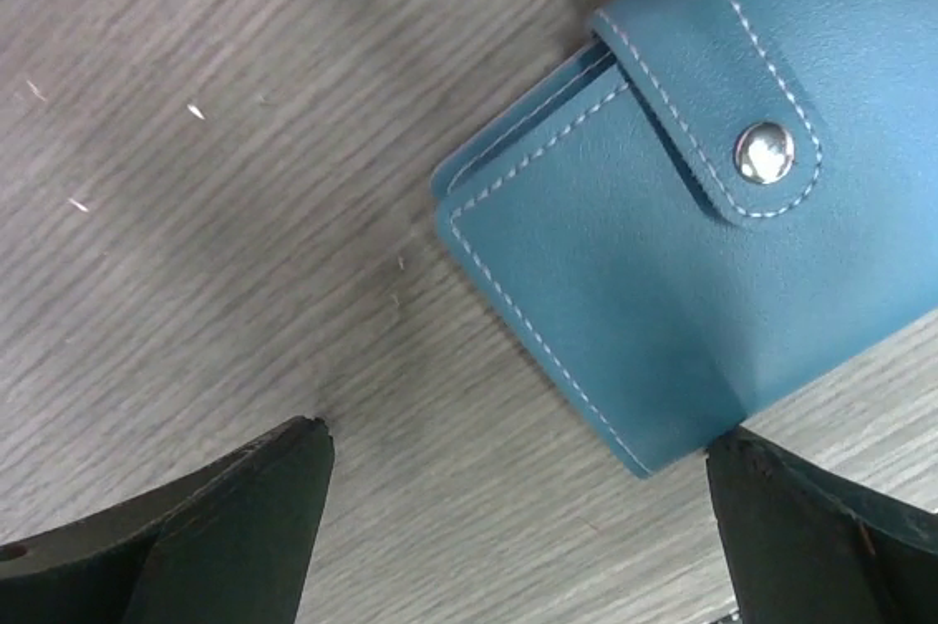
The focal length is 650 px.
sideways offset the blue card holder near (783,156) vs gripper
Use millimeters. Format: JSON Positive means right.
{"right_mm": 44}
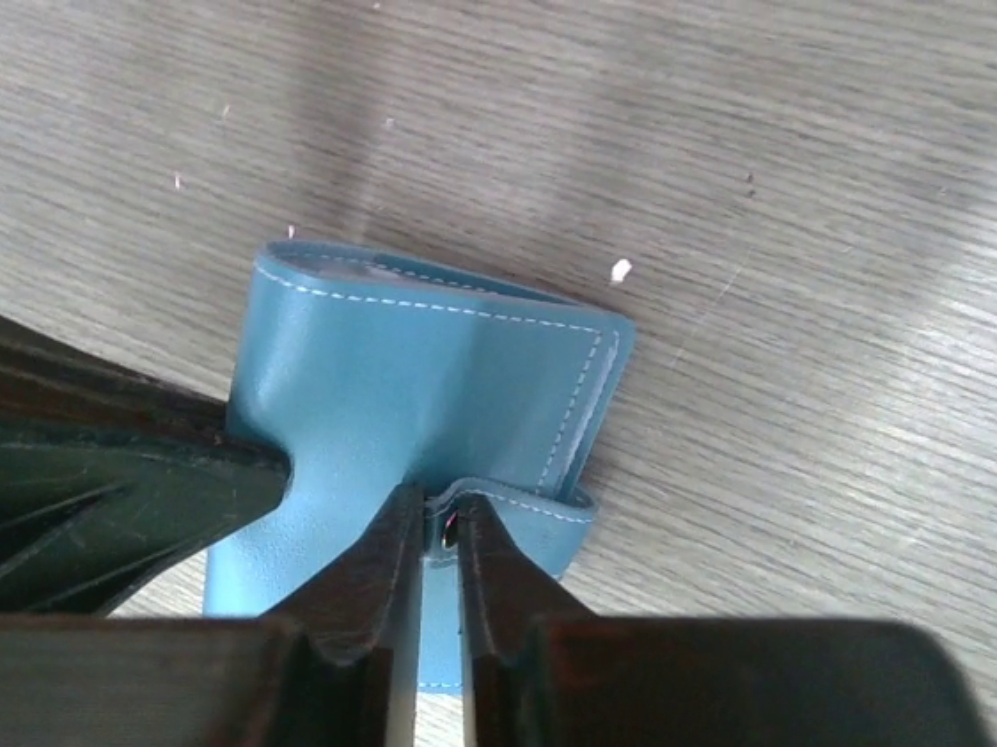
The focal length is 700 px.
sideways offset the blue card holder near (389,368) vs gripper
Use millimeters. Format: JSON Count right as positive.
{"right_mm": -9}
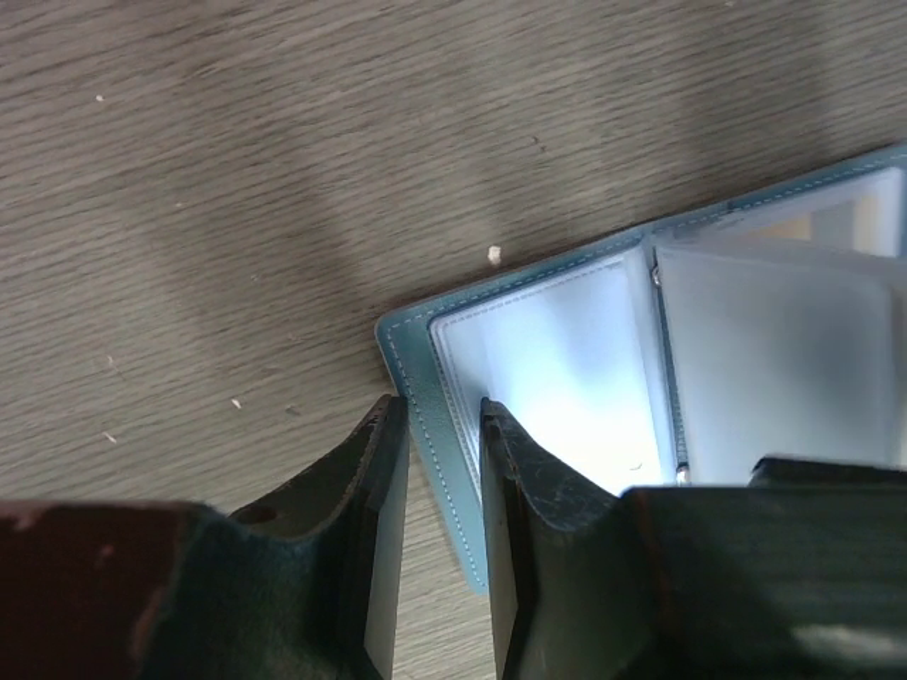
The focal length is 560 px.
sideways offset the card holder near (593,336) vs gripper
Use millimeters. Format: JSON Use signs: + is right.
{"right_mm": 42}
